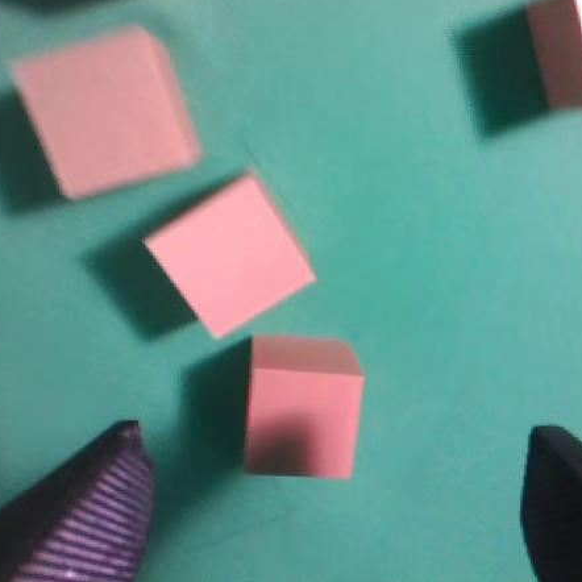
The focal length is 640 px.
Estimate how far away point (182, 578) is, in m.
0.226
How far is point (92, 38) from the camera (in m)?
0.182
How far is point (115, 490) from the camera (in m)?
0.100
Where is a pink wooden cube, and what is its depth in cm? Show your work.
Position in the image: (307, 382)
Endpoints: (300, 474), (310, 338)
Span in the image = sqrt((310 - 300)^2 + (474 - 338)^2) = 136 px
Physical span: about 4.1 cm
Depth = focal length * physical span / span in the image = 640 * 4.1 / 136 = 19.3 cm
